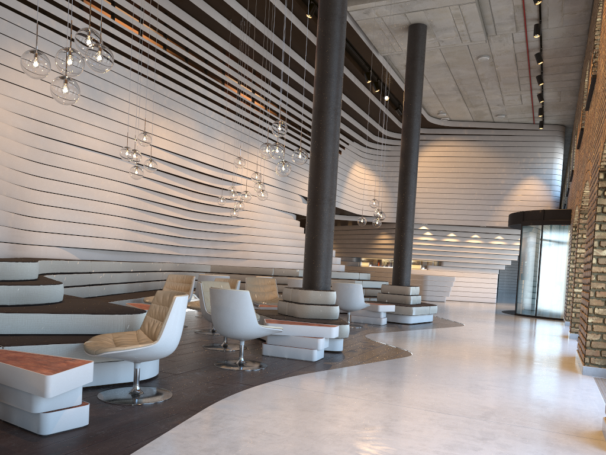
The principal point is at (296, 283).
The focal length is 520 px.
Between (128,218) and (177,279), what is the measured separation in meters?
1.42

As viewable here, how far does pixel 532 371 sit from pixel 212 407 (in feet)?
12.5

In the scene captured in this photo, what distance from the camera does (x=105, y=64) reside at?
3.17m

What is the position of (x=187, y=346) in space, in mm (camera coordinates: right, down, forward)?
(-1277, 728, 6111)

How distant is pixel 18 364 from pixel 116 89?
6.17 metres

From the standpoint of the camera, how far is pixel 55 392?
2.80 meters

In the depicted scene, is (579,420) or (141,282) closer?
(579,420)

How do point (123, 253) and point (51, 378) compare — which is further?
point (123, 253)

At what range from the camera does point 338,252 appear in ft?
71.6

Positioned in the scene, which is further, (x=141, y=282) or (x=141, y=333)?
(x=141, y=282)

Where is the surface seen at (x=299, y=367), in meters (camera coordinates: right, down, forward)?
(0.03, 0.83, 5.25)

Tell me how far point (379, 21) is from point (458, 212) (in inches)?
352

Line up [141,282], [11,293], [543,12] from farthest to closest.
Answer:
1. [543,12]
2. [141,282]
3. [11,293]

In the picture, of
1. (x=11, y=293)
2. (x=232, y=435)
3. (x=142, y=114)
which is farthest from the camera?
(x=142, y=114)

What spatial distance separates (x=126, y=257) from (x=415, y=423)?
22.0 feet

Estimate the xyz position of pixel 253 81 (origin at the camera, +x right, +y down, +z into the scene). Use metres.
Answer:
(-0.97, -4.53, 11.67)

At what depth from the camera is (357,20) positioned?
10.5 m

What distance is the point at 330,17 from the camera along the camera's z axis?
660 cm

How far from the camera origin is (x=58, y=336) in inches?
157

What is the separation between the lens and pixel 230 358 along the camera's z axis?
18.1ft

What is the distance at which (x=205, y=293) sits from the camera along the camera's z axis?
20.3 ft

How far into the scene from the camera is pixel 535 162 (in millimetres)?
17461

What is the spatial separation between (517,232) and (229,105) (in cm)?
1222
